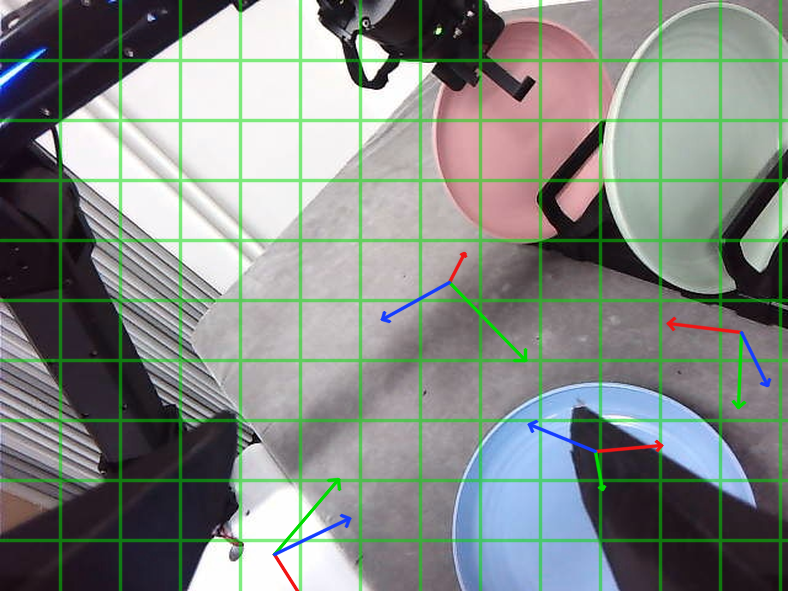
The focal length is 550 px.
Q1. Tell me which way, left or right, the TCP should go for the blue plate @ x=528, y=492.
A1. right

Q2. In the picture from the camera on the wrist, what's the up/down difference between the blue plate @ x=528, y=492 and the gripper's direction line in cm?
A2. down by 22.0 cm

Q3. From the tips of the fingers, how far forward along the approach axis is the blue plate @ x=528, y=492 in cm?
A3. roughly 23.4 cm

